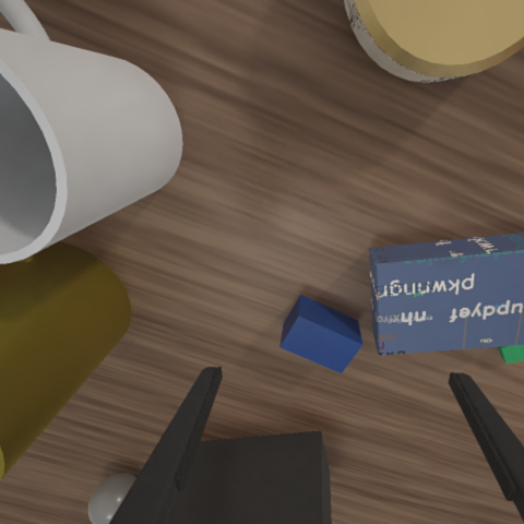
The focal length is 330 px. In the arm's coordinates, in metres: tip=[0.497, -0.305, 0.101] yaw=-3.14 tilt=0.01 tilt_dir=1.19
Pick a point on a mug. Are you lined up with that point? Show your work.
Mug: pixel (81, 122)
Where the gripper would land: (327, 274)
Gap right in the image ~ -0.082 m
Gap up in the image ~ 0.089 m
Image right, in the arm's axes = (cos(yaw), sin(yaw)) = (cos(-3.14), sin(-3.14)) = (-1.000, -0.002)
Image up, in the arm's axes = (-sin(yaw), cos(yaw)) = (0.002, -1.000)
Move = gap right * image right + gap up * image up = -0.082 * (-1.000, -0.002) + 0.089 * (0.002, -1.000) = (0.082, -0.089) m
Goal = tip + move = (0.497, -0.305) + (0.082, -0.089) = (0.579, -0.394) m
Length of the move = sqrt(0.082**2 + (-0.089)**2) = 0.121 m
Lined up (within 0.02 m)? 0.121 >= 0.02, so no
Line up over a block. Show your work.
Block: pixel (321, 334)
Where the gripper would land: (327, 274)
Gap right in the image ~ -0.004 m
Gap up in the image ~ -0.028 m
Image right, in the arm's axes = (cos(yaw), sin(yaw)) = (cos(-3.14), sin(-3.14)) = (-1.000, -0.002)
Image up, in the arm's axes = (-sin(yaw), cos(yaw)) = (0.002, -1.000)
Move = gap right * image right + gap up * image up = -0.004 * (-1.000, -0.002) + (-0.028) * (0.002, -1.000) = (0.004, 0.028) m
Goal = tip + move = (0.497, -0.305) + (0.004, 0.028) = (0.501, -0.277) m
Length of the move = sqrt(0.004**2 + 0.028**2) = 0.028 m
Lined up before the move (within 0.02 m)? 0.028 >= 0.02, so no
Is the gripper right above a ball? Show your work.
Ball: pixel (109, 497)
Where the gripper would land: (327, 274)
Gap right in the image ~ -0.170 m
Gap up in the image ~ -0.193 m
Image right, in the arm's axes = (cos(yaw), sin(yaw)) = (cos(-3.14), sin(-3.14)) = (-1.000, -0.002)
Image up, in the arm's axes = (-sin(yaw), cos(yaw)) = (0.002, -1.000)
Move = gap right * image right + gap up * image up = -0.170 * (-1.000, -0.002) + (-0.193) * (0.002, -1.000) = (0.170, 0.193) m
Goal = tip + move = (0.497, -0.305) + (0.170, 0.193) = (0.667, -0.112) m
Length of the move = sqrt(0.170**2 + 0.193**2) = 0.257 m
Lined up (within 0.02 m)? 0.257 >= 0.02, so no
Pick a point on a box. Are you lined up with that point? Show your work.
Box: pixel (462, 293)
Where the gripper would land: (327, 274)
Gap right in the image ~ 0.073 m
Gap up in the image ~ 0.002 m
Image right, in the arm's axes = (cos(yaw), sin(yaw)) = (cos(-3.14), sin(-3.14)) = (-1.000, -0.002)
Image up, in the arm's axes = (-sin(yaw), cos(yaw)) = (0.002, -1.000)
Move = gap right * image right + gap up * image up = 0.073 * (-1.000, -0.002) + 0.002 * (0.002, -1.000) = (-0.073, -0.002) m
Goal = tip + move = (0.497, -0.305) + (-0.073, -0.002) = (0.424, -0.307) m
Length of the move = sqrt((-0.073)**2 + (-0.002)**2) = 0.073 m
Lined up (within 0.02 m)? 0.073 >= 0.02, so no
